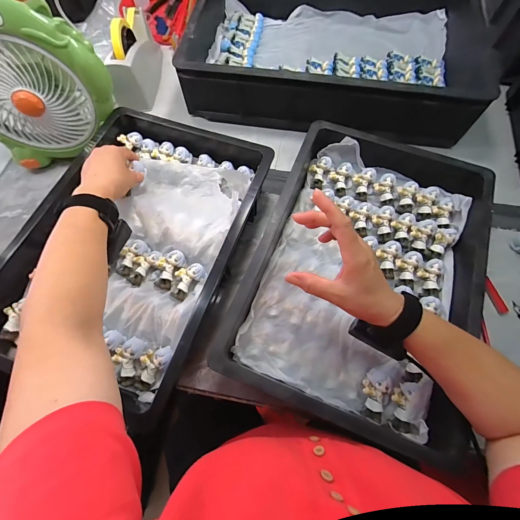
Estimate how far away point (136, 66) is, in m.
0.588
